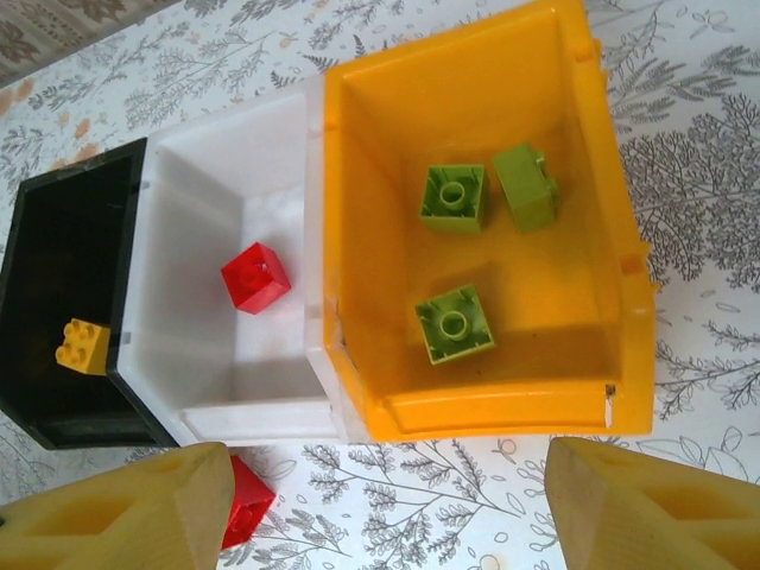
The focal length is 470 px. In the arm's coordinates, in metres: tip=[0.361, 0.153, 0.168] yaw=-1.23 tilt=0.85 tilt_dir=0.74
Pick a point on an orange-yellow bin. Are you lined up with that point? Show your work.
Orange-yellow bin: at (499, 410)
Going straight down, the gripper lands at: (513, 447)
Error right in the picture ≈ 0.002 m
Error up in the picture ≈ 0.015 m
Picture right, in the arm's axes = (cos(yaw), sin(yaw)) = (cos(-1.23), sin(-1.23)) = (0.334, -0.942)
Picture up, in the arm's axes = (-sin(yaw), cos(yaw)) = (0.942, 0.334)
Move = error right × picture right + error up × picture up = 0.002 × (0.334, -0.942) + 0.015 × (0.942, 0.334) = (0.015, 0.003) m
Target = tip + move = (0.361, 0.153) + (0.015, 0.003) = (0.376, 0.156) m
Distance to move = √(0.015² + 0.003²) = 0.015 m
Lined up (within 0.02 m)? 0.015 < 0.02, so yes
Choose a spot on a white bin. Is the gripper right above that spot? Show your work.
White bin: at (203, 358)
Going straight down, the gripper lands at: (513, 447)
Error right in the picture ≈ -0.171 m
Error up in the picture ≈ 0.053 m
Picture right, in the arm's axes = (cos(yaw), sin(yaw)) = (cos(-1.23), sin(-1.23)) = (0.334, -0.942)
Picture up, in the arm's axes = (-sin(yaw), cos(yaw)) = (0.942, 0.334)
Move = error right × picture right + error up × picture up = -0.171 × (0.334, -0.942) + 0.053 × (0.942, 0.334) = (-0.007, 0.179) m
Target = tip + move = (0.361, 0.153) + (-0.007, 0.179) = (0.354, 0.332) m
Distance to move = √((-0.007)² + 0.179²) = 0.179 m
Lined up (within 0.02 m)? 0.179 ≥ 0.02, so no
